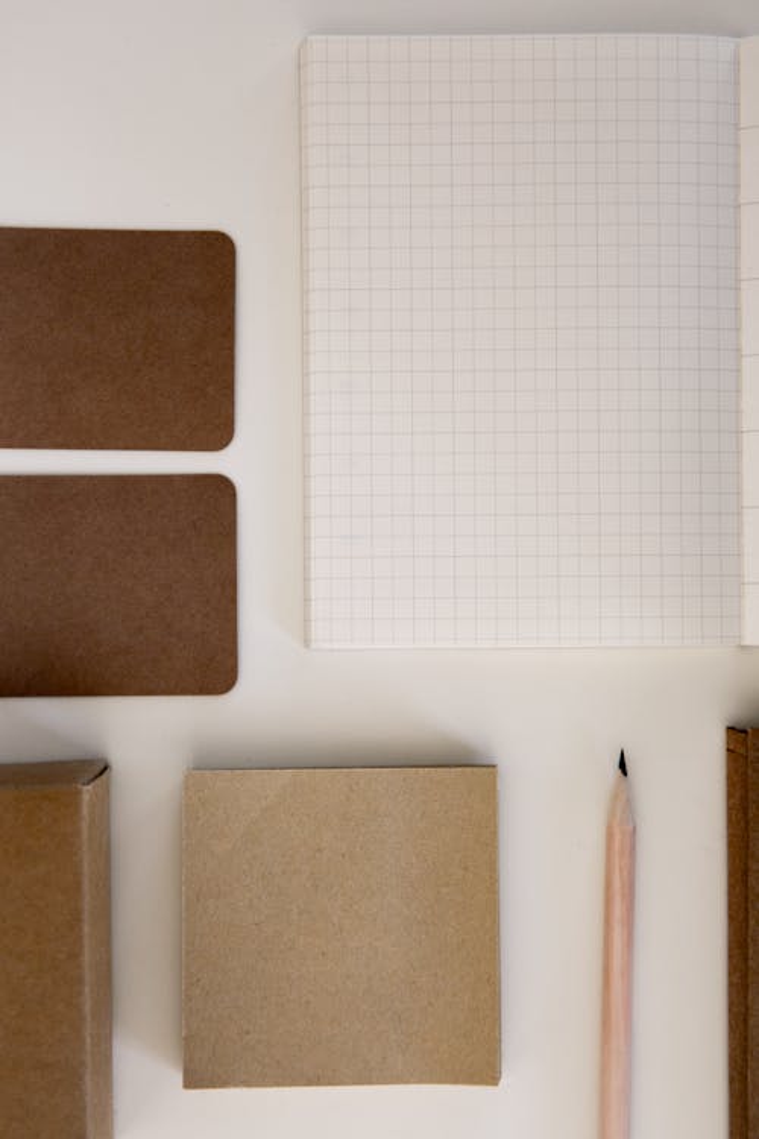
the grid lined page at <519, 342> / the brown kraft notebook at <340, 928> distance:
5.9 inches
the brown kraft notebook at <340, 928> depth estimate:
15.2 inches
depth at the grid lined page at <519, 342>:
15.2 inches
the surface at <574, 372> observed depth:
15.2 inches
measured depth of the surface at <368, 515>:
15.2 inches
